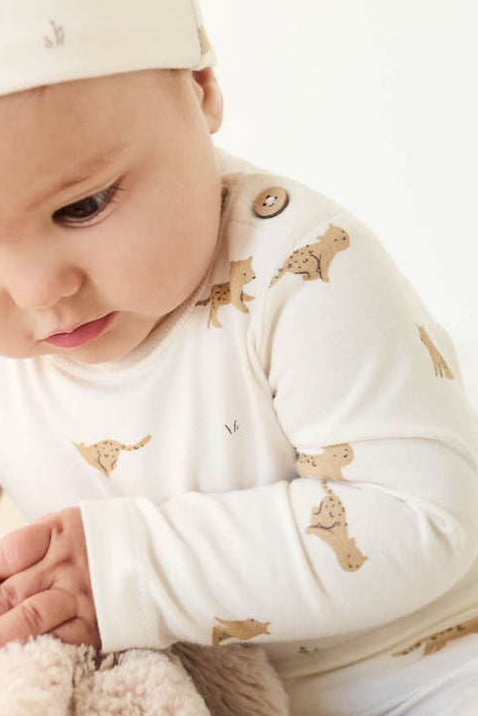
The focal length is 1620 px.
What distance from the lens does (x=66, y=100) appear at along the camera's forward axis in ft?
2.31

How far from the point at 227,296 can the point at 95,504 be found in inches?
4.9

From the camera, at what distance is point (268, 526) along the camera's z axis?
0.75 metres

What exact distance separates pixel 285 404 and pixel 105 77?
18 centimetres

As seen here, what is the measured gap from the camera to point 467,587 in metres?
0.84

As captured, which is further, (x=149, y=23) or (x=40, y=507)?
(x=40, y=507)

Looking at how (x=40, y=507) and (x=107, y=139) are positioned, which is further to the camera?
(x=40, y=507)

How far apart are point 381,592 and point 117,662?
125 millimetres

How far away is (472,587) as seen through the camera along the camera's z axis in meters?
0.84

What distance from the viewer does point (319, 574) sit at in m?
0.74

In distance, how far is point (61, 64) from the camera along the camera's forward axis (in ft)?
2.29

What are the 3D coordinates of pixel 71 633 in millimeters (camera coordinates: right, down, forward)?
(-75, 123, 728)

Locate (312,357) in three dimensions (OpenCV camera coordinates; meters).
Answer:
(0.03, 0.00, 0.77)

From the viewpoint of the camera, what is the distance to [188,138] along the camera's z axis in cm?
76

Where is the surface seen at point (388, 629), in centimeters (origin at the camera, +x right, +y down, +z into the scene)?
(8, 14, 82)

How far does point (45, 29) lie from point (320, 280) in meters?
0.18

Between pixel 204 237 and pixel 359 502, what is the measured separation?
0.15 metres

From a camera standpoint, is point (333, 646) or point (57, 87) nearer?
point (57, 87)

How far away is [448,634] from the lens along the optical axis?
0.82 metres

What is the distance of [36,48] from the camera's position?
2.28 ft

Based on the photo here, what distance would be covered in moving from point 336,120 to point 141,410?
6.16 feet
